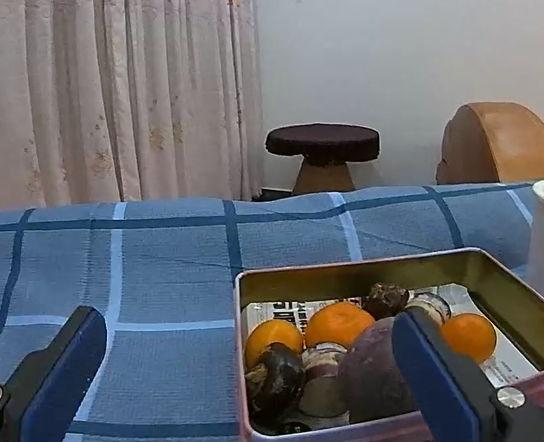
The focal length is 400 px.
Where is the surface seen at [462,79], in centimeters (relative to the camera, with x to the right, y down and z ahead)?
(118.6, -85.1, 216.0)

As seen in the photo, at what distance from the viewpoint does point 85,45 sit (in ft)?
3.84

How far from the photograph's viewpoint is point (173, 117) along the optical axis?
1.79 m

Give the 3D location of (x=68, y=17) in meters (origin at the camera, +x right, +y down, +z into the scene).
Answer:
(-0.690, -0.694, 1.118)

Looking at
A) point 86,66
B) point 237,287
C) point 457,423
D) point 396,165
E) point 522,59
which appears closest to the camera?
point 457,423

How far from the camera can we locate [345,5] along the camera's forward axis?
7.312 ft

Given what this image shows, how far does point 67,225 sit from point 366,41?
7.779 feet

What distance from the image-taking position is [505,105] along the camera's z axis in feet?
4.29

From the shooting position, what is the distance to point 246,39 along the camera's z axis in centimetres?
230.2

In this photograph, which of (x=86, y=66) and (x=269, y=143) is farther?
(x=269, y=143)

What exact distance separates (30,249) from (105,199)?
112.3 centimetres

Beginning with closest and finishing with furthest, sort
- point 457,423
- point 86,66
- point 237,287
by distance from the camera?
point 457,423 → point 237,287 → point 86,66

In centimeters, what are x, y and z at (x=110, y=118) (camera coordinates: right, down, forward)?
(-60.6, -38.5, 139.2)

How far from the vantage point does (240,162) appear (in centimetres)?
245.4

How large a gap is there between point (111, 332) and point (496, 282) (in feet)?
0.99

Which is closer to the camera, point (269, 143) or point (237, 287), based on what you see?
point (237, 287)

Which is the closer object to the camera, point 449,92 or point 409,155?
point 449,92

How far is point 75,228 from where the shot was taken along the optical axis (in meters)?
0.35

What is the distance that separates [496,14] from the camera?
191.1 cm

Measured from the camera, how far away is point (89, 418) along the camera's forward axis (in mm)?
201

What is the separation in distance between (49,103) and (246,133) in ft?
4.84

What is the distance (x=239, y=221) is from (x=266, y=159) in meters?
2.40

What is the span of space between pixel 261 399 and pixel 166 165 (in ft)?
5.53
